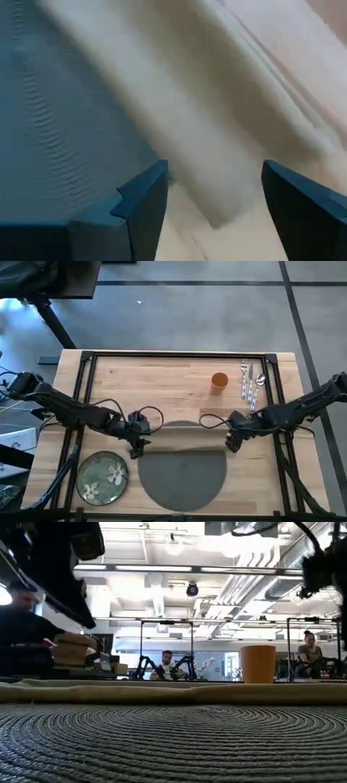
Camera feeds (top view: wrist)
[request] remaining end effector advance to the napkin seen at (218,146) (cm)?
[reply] Close to 7.8 cm.
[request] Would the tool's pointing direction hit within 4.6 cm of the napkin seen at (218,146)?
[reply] Yes.
